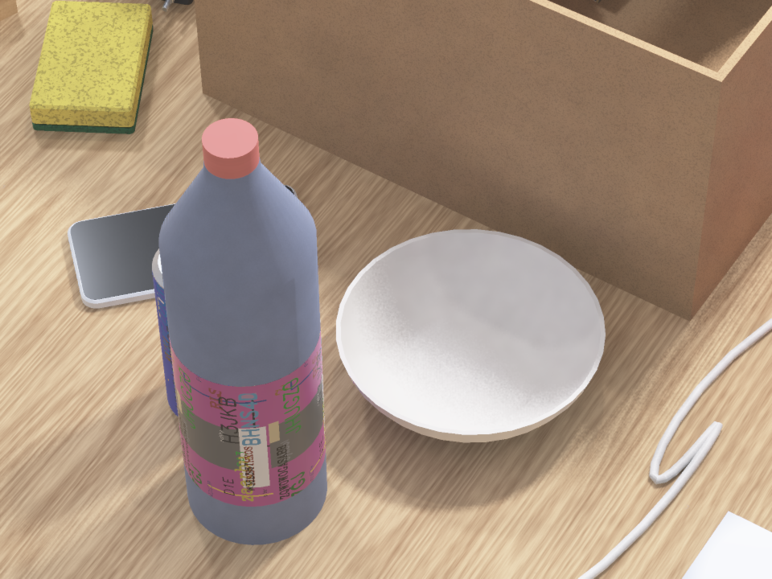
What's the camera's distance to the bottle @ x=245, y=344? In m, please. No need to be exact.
1.4
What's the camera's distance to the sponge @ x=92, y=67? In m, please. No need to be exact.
1.8
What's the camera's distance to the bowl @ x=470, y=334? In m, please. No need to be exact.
1.6
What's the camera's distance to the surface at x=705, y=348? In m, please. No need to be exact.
1.6
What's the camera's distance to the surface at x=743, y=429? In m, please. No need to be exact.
1.6
